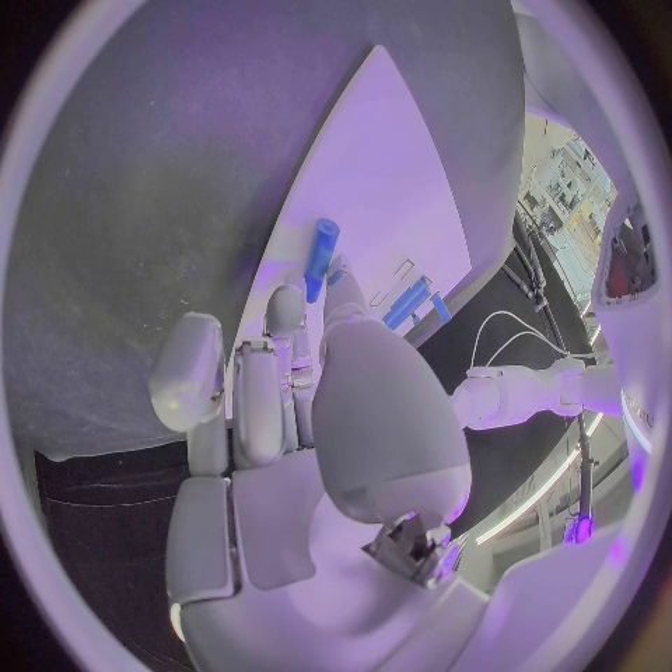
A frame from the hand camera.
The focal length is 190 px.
[INFO] Euclidean the surface at (493, 266)–the surface at (254, 163): 66.0 cm
[INFO] camera range to the board located at (399, 198): 11.9 cm
[INFO] range to the long blue block located at (406, 301): 20.2 cm
[INFO] the surface at (177, 303) observed depth: 10.1 cm
[INFO] the surface at (230, 220) vs the surface at (454, 360) nearer: the surface at (230, 220)
[INFO] the surface at (433, 231) distance from lens: 17.0 cm
[INFO] the surface at (254, 163)-the surface at (493, 266) closer to camera: the surface at (254, 163)
